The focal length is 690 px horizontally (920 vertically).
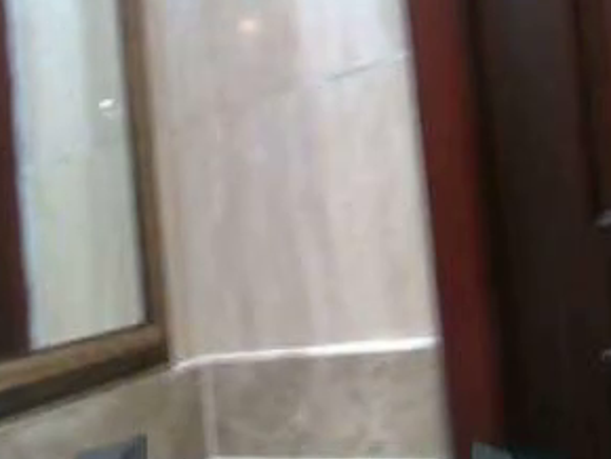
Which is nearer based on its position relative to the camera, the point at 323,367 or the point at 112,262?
the point at 323,367

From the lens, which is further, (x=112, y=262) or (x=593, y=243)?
(x=112, y=262)

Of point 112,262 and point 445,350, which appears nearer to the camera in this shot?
point 445,350

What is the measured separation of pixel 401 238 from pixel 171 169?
0.377 m

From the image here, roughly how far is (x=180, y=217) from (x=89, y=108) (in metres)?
0.246

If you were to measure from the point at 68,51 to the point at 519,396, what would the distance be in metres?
0.853

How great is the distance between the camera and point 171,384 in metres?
0.983

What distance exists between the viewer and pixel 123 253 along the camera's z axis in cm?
114.8

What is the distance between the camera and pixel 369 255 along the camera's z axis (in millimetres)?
956

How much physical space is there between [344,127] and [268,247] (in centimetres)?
17.6

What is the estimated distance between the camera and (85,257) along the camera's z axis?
1177 millimetres

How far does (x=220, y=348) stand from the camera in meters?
1.056

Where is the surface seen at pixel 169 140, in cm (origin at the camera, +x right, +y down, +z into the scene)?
(-21.7, -10.7, 108.5)

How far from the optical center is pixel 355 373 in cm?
94.8

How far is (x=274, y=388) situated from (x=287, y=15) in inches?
16.16

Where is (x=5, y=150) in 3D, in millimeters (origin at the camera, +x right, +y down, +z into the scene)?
(-553, -109, 1242)

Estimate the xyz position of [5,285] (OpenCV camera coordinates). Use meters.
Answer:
(-0.553, 0.077, 1.241)

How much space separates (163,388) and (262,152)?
296 mm

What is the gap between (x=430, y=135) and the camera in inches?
34.97

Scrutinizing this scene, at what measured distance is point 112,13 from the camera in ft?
3.810

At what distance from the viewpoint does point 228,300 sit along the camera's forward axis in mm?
1054
